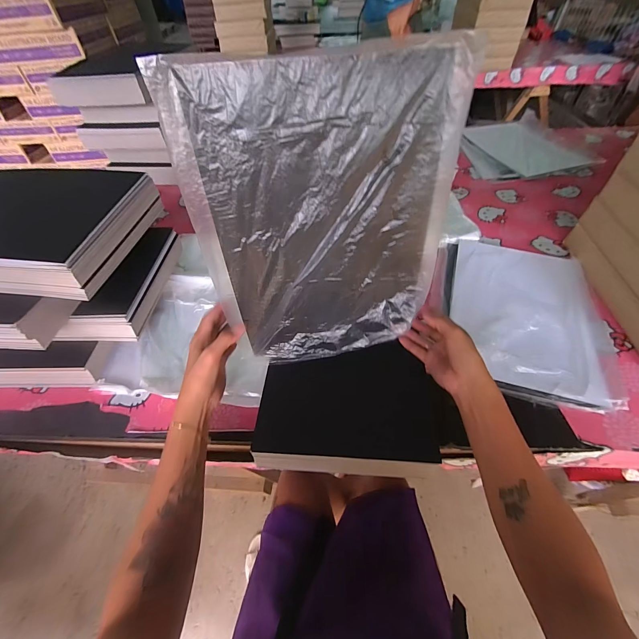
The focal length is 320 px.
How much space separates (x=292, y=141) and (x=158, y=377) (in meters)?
0.448

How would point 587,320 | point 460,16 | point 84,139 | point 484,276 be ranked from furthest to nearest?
point 460,16 > point 84,139 > point 484,276 > point 587,320

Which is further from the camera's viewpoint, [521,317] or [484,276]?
[484,276]

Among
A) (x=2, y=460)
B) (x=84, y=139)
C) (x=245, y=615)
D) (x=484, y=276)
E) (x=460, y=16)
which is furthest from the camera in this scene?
(x=460, y=16)

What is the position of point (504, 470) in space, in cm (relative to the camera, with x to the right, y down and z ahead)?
(21.1, 17.2, 36.3)

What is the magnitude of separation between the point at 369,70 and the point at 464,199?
784 millimetres

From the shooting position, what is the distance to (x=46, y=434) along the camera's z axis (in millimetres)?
532

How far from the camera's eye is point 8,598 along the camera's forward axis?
1.066 m

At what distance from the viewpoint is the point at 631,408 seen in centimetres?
51.0

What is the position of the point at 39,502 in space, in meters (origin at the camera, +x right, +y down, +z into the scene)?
(-1.136, 0.743, 1.289)

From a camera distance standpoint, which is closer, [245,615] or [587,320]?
[245,615]

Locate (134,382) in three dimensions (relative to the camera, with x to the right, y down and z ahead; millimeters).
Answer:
(-323, 110, 554)

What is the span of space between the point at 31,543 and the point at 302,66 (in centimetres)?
174.3

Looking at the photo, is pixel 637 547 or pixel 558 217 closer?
pixel 558 217

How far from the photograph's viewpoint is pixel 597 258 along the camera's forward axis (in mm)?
678

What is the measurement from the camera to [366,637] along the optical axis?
0.433m

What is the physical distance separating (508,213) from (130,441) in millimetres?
1038

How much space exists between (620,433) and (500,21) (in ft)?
7.478

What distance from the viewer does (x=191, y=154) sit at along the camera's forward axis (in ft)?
1.029

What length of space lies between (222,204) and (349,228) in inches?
5.68

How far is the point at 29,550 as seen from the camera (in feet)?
3.828

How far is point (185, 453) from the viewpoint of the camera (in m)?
0.388

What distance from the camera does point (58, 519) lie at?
1241 mm
